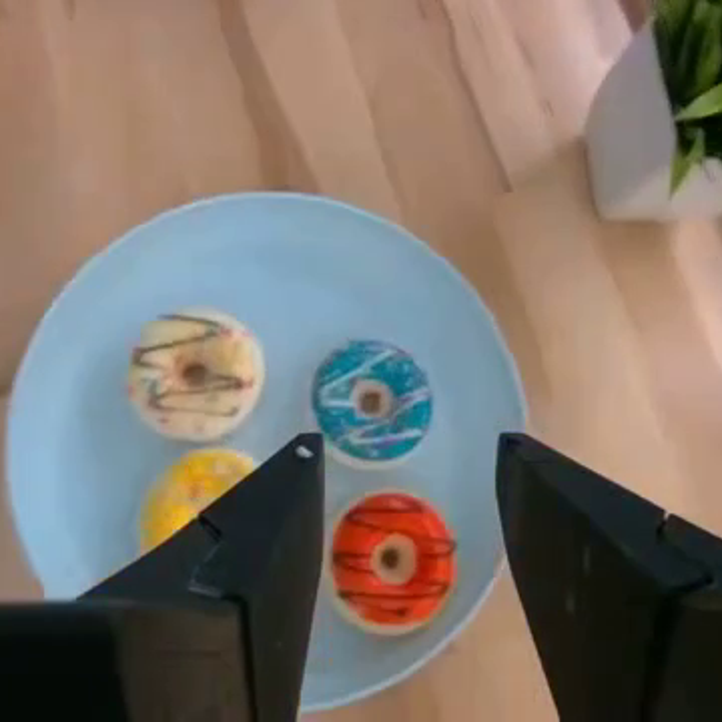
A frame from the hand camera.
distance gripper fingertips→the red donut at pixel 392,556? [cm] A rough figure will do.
about 13 centimetres

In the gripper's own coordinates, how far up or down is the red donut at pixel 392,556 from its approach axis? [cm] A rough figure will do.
down 9 centimetres

